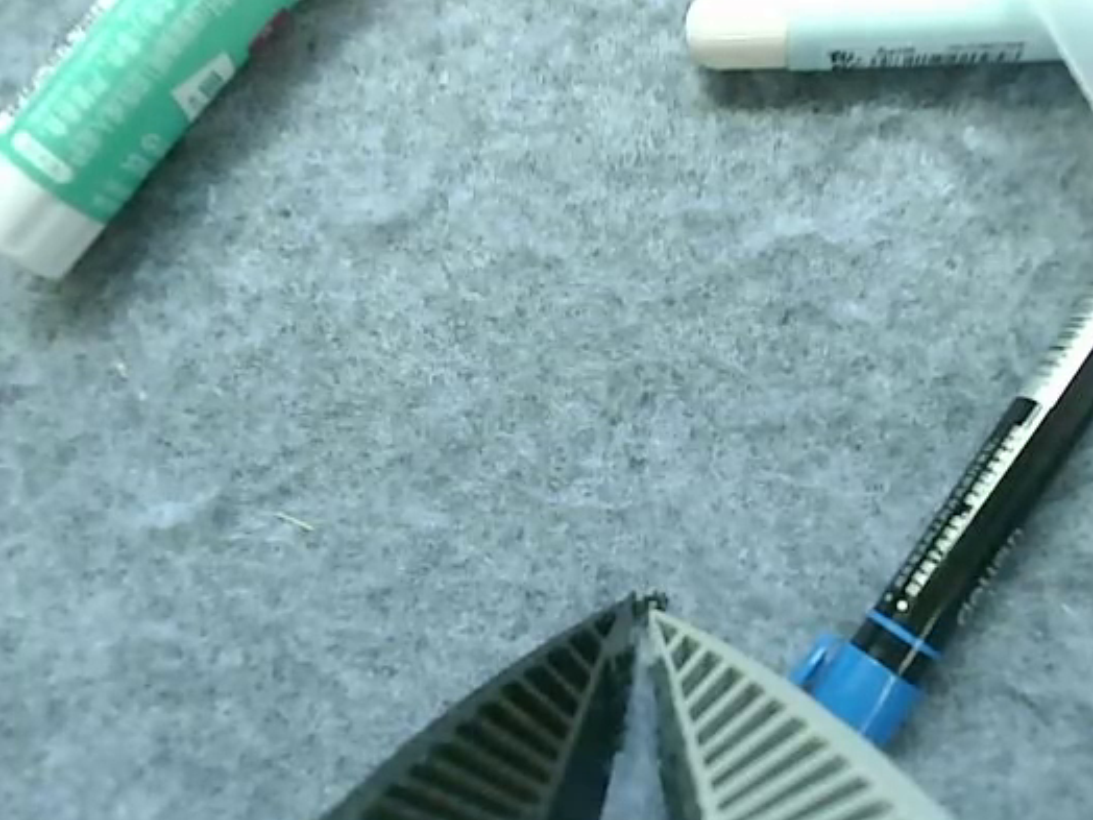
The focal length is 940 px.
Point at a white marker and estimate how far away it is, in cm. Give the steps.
Pixel: (895, 28)
Endpoints: (685, 27), (1041, 27)
Size in the image = 1041 - 685 = 356 px
Real size ≈ 4.9 cm
Depth = focal length · real size / size in the image = 940 · 4.9 / 356 = 12.9 cm
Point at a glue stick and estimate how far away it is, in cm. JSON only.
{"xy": [124, 101], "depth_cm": 13.5}
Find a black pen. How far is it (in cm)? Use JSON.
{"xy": [998, 505], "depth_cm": 12.5}
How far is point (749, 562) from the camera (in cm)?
13.7
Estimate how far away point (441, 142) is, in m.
0.146
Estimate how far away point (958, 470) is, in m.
0.135
